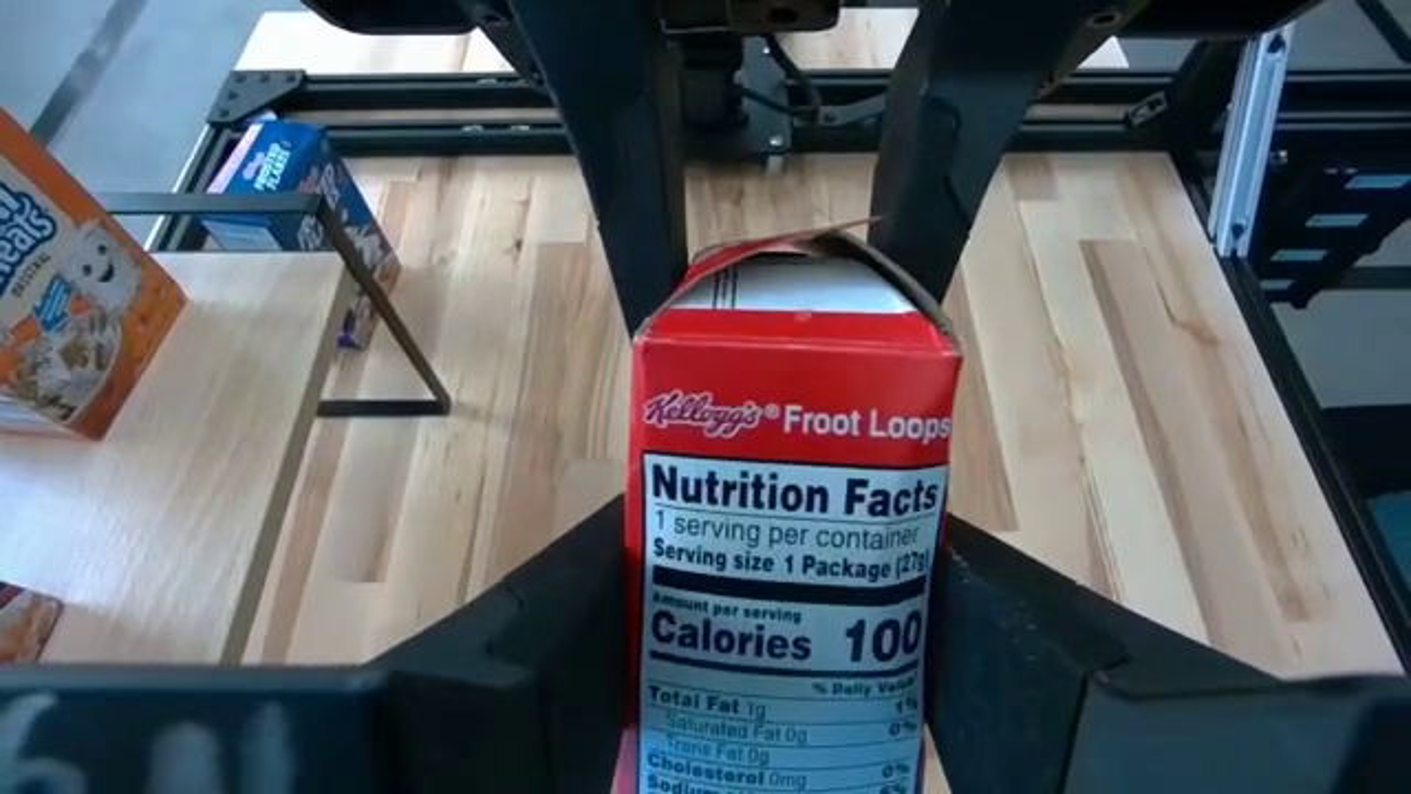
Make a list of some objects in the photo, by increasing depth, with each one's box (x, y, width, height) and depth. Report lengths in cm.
- wooden shelf: [0, 254, 351, 408]; 25.4 cm
- orange cereal box: [0, 110, 185, 329]; 25.8 cm
- blue cereal box: [203, 121, 198, 227]; 38.2 cm

